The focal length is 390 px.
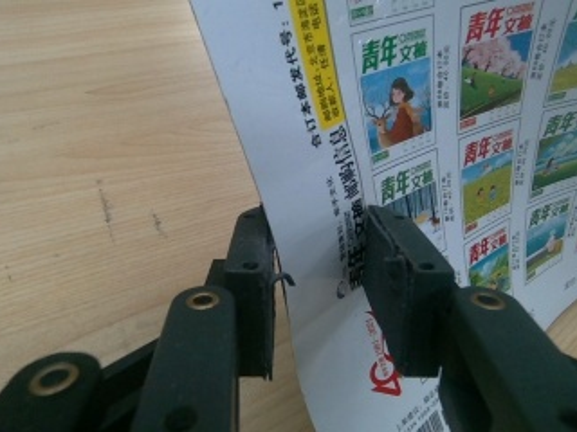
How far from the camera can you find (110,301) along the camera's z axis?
160 mm

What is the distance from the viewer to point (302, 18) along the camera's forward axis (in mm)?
81

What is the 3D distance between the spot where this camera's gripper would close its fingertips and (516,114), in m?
0.083

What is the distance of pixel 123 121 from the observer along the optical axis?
0.231 meters

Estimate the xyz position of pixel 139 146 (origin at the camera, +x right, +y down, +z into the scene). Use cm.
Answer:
(-8.4, -3.9, 22.0)

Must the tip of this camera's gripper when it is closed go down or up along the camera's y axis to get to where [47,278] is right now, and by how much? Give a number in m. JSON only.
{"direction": "down", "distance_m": 0.019}

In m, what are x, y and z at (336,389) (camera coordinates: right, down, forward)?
(0.014, 0.050, 0.113)

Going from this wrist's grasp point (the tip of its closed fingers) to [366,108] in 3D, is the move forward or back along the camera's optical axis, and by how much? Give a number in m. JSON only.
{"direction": "back", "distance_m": 0.019}

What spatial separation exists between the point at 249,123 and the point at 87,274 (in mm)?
124

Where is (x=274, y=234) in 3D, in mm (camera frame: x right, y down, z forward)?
(-3, 4, 89)

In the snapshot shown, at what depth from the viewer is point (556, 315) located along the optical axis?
0.625ft

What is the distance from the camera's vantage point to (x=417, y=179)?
4.63 inches

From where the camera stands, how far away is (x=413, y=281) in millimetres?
74

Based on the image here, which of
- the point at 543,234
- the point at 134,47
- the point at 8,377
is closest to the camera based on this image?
the point at 8,377

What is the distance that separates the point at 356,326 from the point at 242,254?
0.049 metres

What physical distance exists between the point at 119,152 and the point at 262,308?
0.174 metres

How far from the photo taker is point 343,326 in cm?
10.8

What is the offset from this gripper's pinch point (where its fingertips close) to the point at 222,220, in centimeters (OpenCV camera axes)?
(-4.0, -0.5, 8.2)

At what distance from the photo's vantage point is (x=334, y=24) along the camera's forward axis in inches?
3.33

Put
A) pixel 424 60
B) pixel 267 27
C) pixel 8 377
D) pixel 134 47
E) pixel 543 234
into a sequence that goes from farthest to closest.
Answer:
1. pixel 134 47
2. pixel 543 234
3. pixel 8 377
4. pixel 424 60
5. pixel 267 27

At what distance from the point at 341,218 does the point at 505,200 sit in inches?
3.74

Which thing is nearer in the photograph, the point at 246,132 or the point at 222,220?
the point at 246,132

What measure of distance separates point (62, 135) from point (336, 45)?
0.190 metres

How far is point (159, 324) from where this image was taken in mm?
157

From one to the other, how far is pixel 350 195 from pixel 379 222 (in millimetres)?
10

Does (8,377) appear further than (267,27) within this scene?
Yes

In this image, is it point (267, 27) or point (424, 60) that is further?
point (424, 60)
